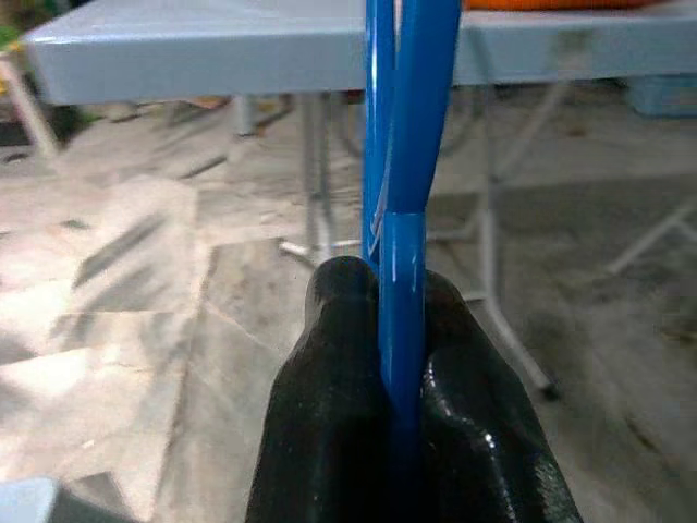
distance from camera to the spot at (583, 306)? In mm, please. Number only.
1094
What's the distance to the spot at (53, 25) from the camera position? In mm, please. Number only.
298
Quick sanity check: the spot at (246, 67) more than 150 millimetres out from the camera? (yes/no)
Yes.
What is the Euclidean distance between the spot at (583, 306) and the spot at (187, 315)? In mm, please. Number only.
986
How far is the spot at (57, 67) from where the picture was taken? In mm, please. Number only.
287
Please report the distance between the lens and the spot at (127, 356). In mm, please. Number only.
1010
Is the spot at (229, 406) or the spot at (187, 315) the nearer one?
spot at (229, 406)
